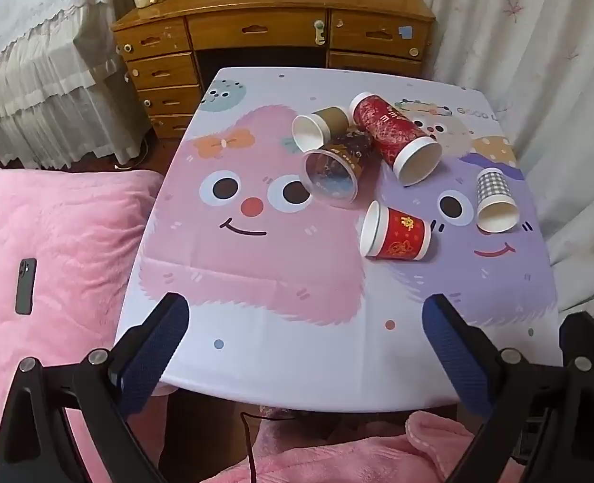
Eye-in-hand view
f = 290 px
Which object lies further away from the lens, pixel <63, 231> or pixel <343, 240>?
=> Pixel <63, 231>.
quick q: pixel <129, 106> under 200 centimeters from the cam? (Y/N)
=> Y.
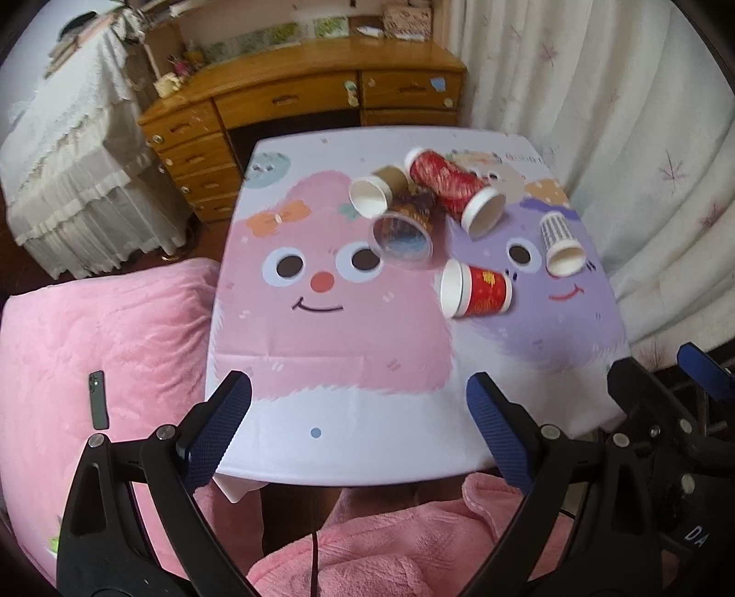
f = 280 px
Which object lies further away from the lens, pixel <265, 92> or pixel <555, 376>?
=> Pixel <265, 92>.
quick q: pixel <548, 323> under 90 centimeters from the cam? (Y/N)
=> Y.
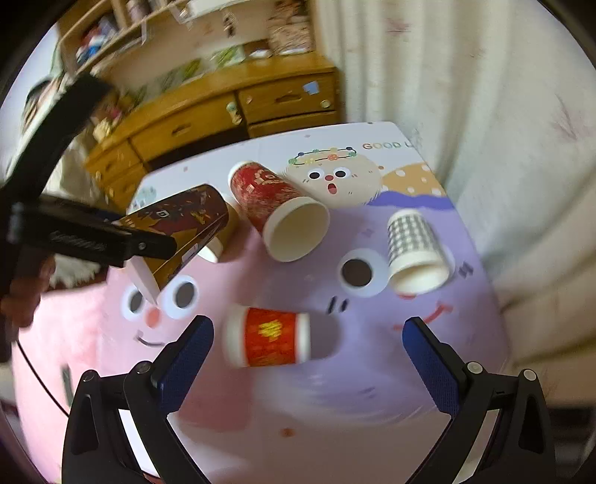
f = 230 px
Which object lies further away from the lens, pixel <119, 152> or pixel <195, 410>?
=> Pixel <119, 152>.
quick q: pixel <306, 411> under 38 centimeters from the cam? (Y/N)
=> Y.
